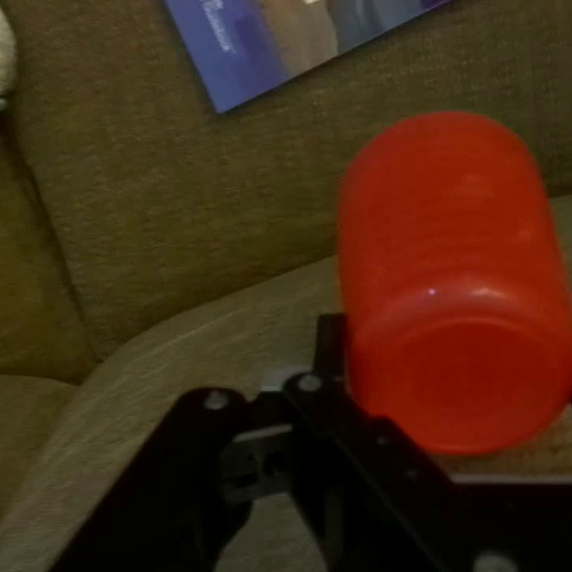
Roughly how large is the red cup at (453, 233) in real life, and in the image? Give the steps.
Real size ≈ 10.0 cm
Edge pixels: (443, 113), (472, 453)
Size in the image = sqrt((472 - 443)^2 + (453 - 113)^2) = 341 px
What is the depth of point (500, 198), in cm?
15.5
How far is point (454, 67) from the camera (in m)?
0.368
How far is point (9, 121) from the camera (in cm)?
42.3
